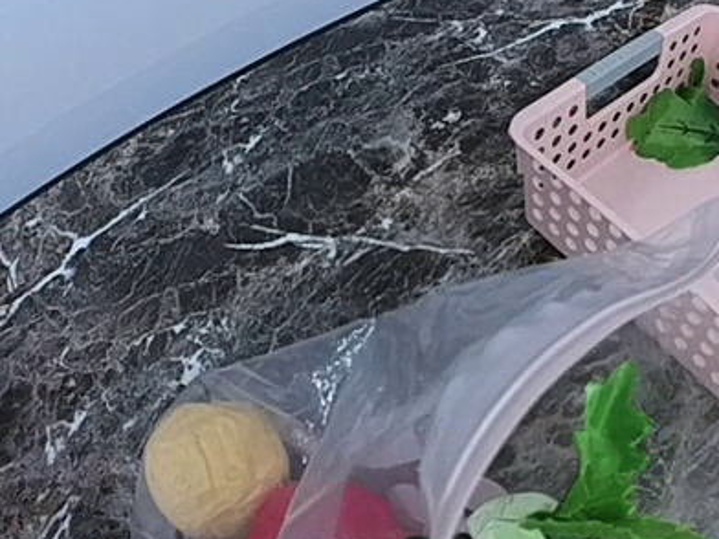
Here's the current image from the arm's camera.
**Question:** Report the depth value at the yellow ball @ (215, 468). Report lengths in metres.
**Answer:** Maybe 0.29 m.

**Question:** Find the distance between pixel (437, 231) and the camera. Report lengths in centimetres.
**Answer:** The depth is 41 cm.

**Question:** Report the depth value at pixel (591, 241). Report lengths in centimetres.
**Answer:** Around 33 cm.

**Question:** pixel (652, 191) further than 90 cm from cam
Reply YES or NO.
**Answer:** NO

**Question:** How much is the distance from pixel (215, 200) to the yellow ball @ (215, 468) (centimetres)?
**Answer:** About 23 cm.

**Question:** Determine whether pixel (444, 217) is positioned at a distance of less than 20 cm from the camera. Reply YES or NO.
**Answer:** NO

